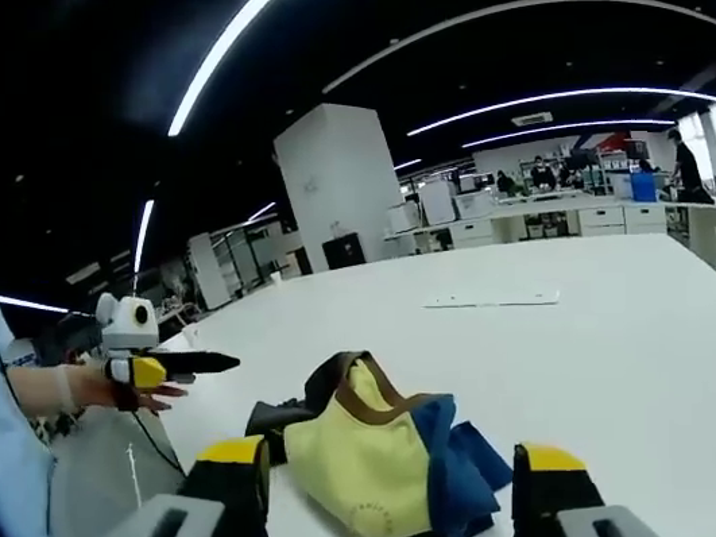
Question: Could you work out the distance between pixel (x=612, y=410) and the spot at (x=386, y=458)?
Answer: 226 millimeters

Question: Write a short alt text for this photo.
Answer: A gripper's two jaws reach toward a slumped cloth item on a big white table in an open office-like room.

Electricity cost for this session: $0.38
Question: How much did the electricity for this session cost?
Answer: The electricity for this session cost $0.38.

Question: please estimate depth for the flat strip at (x=491, y=298)
Answer: 535 millimeters

Question: Need depth of the spot at (x=386, y=458) from the camera.
Answer: 181 millimeters

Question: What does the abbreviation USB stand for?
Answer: Universal Serial Bus

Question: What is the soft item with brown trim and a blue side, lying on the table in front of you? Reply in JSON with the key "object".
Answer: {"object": "fabric bag"}

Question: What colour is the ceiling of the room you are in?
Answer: The ceiling is black.

